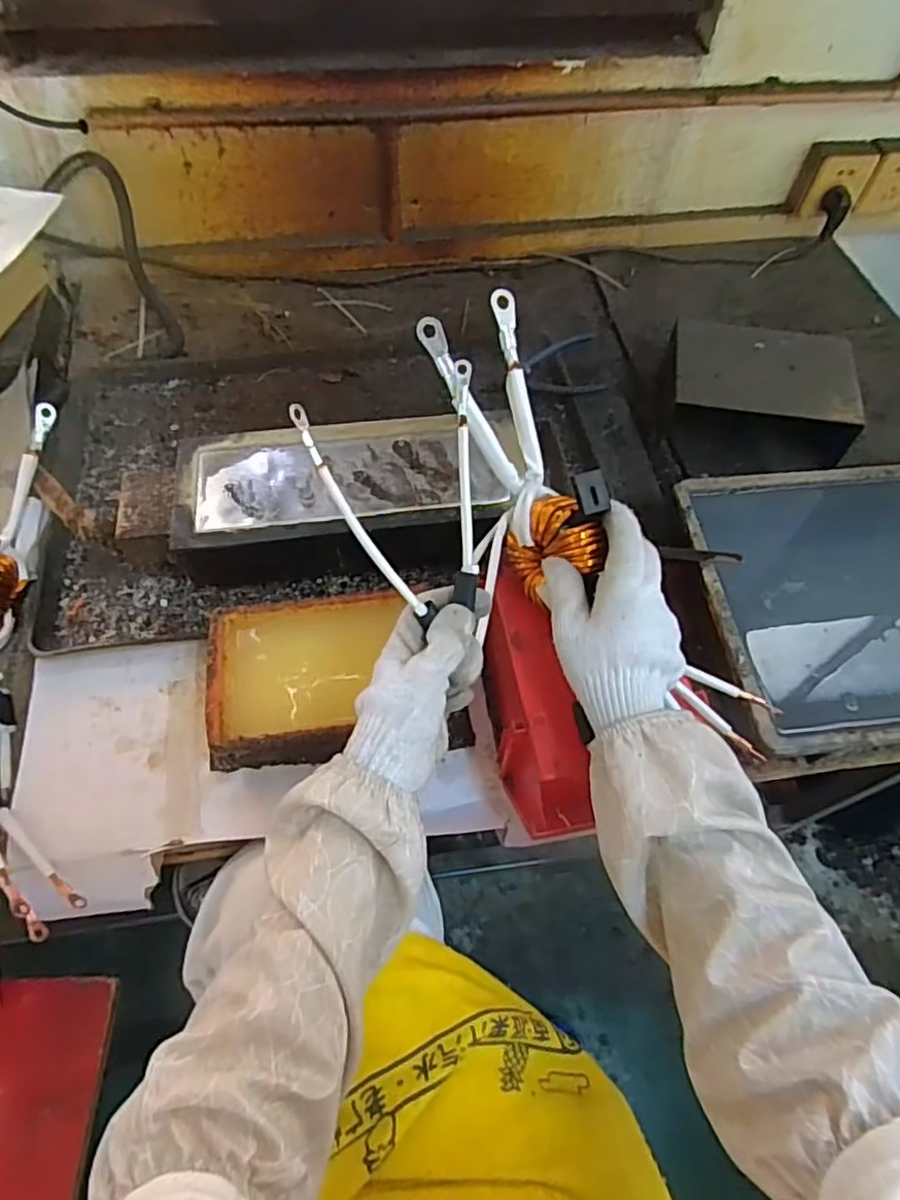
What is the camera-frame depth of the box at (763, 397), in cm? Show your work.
Opposite edges: (664, 395), (862, 396)
True size parallel to the image plane ≈ 23.2 cm
Size in pixels = sqrt((862 - 664)^2 + (396 - 395)^2) = 198 px
Focal length ≈ 670 px
Depth = focal length * true size / size in pixels = 670 * 23.2 / 198 = 78.5 cm
